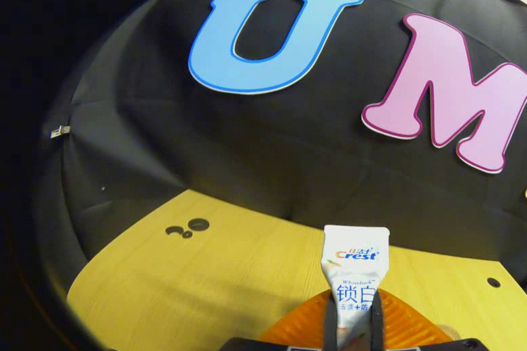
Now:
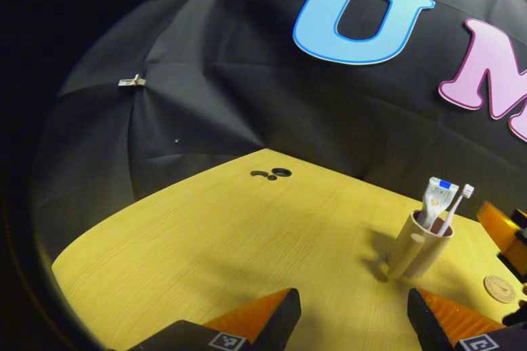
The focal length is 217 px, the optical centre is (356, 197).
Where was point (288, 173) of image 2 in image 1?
[206, 225]
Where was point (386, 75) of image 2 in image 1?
[296, 103]
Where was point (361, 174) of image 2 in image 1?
[288, 215]
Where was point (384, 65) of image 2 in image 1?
[290, 90]
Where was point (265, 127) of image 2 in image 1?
[183, 167]
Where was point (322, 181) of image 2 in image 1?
[240, 231]
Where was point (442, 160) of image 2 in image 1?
[376, 198]
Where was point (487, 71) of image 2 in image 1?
[429, 85]
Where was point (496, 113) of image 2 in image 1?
[440, 140]
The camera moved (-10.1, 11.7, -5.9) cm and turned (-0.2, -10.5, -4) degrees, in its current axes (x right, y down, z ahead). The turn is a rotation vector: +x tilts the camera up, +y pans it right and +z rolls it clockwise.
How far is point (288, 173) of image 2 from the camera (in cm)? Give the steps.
Same point in image 1: (206, 225)
Lens distortion: too large to triangulate
Depth by eye ≈ 52.7 cm
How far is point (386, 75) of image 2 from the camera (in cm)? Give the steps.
Same point in image 1: (296, 103)
Lens distortion: too large to triangulate
Depth by eye ≈ 43.2 cm
